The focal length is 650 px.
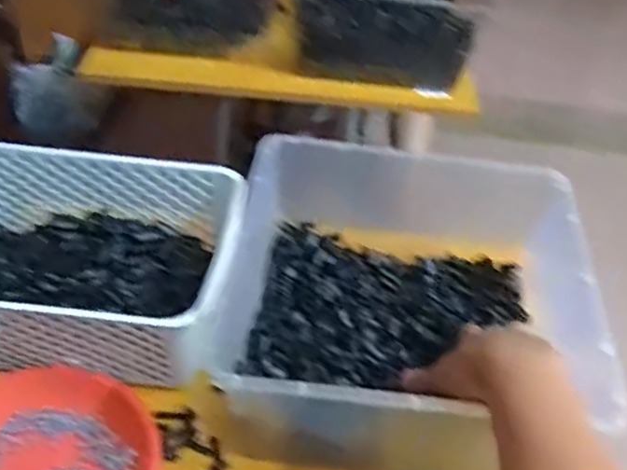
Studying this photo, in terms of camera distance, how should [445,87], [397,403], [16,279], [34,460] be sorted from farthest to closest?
1. [445,87]
2. [16,279]
3. [34,460]
4. [397,403]

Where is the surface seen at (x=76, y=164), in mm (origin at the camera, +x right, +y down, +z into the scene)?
(-237, -70, 675)

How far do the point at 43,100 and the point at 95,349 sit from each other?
52.53 inches

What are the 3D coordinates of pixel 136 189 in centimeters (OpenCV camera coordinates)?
(-18.0, -4.5, 68.0)

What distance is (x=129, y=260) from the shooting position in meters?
0.662

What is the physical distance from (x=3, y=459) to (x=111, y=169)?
0.291 meters

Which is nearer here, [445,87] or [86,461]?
[86,461]

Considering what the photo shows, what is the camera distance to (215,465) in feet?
1.739

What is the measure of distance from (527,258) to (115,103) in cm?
124.3

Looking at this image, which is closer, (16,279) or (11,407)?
(11,407)

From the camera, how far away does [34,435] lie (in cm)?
54.0

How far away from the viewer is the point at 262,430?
1.915ft

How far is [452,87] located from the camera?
1.047m

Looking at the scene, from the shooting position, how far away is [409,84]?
40.33 inches

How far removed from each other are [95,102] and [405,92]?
0.874 meters

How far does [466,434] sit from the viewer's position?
0.510 meters

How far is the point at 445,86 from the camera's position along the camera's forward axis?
103.6 cm

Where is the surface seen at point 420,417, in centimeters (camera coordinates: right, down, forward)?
(8.8, 15.0, 52.3)

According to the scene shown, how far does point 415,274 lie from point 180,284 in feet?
0.794

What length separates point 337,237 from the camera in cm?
71.1

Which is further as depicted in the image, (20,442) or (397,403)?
(20,442)

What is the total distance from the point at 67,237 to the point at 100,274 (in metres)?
0.062

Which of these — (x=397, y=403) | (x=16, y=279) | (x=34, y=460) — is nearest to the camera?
(x=397, y=403)
